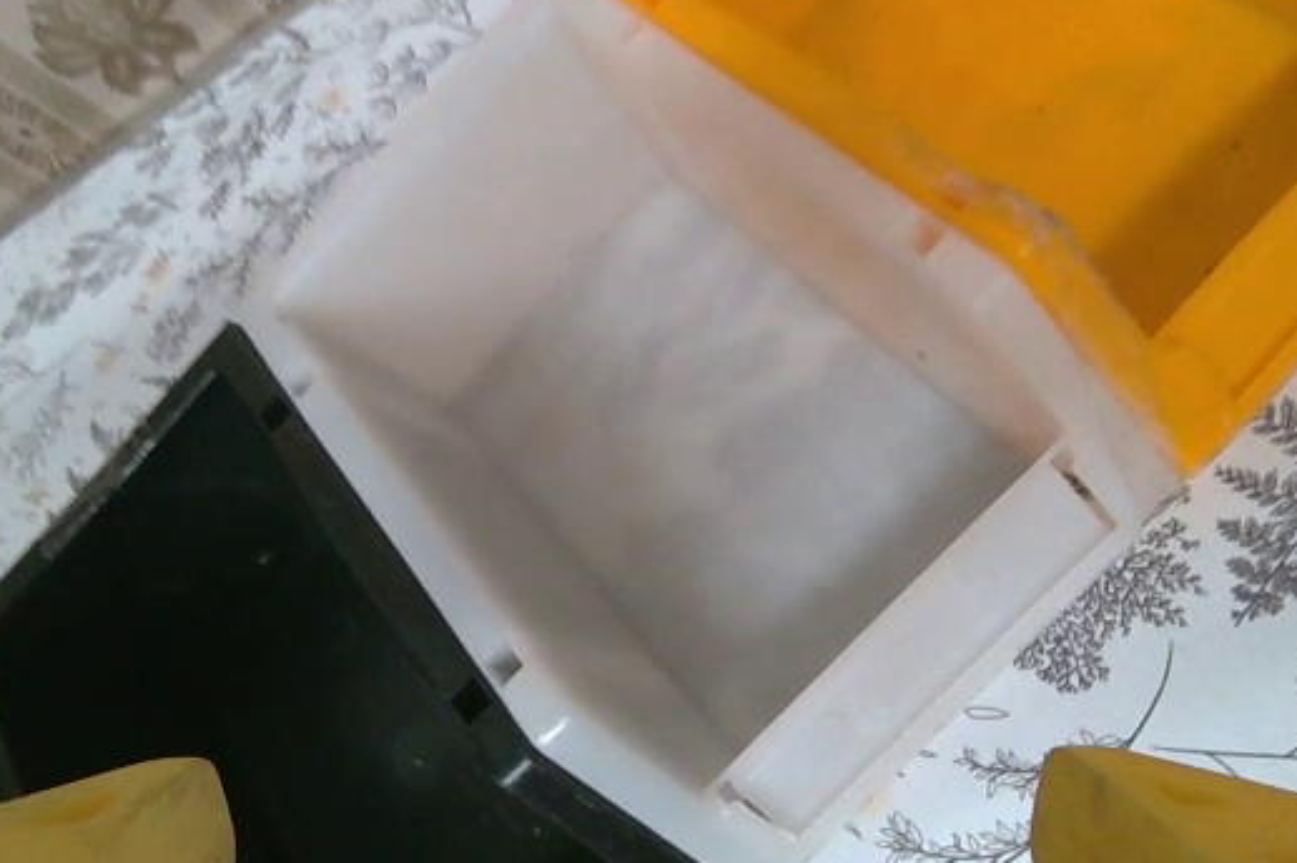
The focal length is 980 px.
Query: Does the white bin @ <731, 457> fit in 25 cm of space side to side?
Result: Yes
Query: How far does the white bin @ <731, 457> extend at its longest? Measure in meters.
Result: 0.184 m
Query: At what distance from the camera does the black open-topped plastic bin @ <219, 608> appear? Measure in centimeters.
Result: 28.8 cm
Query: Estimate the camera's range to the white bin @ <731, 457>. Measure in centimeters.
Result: 26.6 cm
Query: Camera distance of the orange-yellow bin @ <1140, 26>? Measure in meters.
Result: 0.253 m
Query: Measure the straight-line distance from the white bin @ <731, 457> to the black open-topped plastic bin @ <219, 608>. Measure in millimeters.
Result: 157 mm
